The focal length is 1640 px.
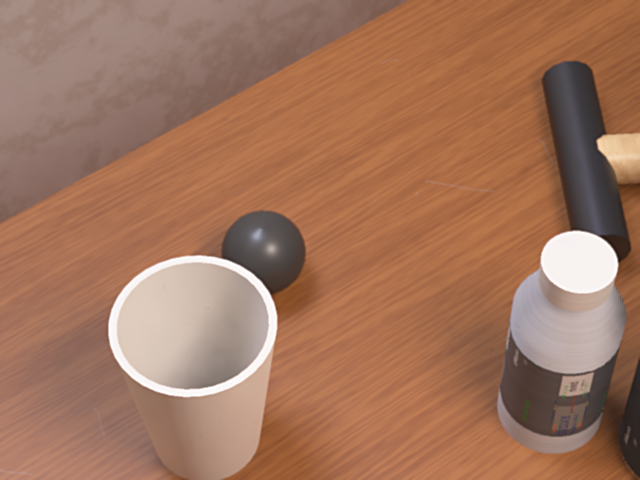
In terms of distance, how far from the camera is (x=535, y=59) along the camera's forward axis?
86.6 cm

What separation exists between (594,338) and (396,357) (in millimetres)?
124

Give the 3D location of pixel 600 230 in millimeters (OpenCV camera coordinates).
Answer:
(131, -4, 765)

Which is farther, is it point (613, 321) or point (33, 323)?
point (33, 323)

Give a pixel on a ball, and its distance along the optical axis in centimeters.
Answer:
(266,248), 74.8 centimeters

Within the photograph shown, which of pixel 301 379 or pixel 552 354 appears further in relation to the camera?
pixel 301 379

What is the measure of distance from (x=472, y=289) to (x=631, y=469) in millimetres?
118

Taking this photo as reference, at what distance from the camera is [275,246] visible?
749 millimetres

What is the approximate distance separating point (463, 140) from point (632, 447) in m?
0.200

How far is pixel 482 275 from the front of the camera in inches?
30.83

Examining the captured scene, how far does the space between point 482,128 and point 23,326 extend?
0.829 feet

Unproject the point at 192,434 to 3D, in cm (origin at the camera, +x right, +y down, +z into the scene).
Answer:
(-5.2, 8.0, 67.3)

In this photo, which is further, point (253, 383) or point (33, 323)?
point (33, 323)

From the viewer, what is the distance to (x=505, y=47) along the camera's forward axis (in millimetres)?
871

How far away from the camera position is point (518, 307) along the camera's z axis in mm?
672

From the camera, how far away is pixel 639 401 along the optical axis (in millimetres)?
680

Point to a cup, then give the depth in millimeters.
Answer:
(193,349), 720 millimeters

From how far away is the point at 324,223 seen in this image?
2.632ft

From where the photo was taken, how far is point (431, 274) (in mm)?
784
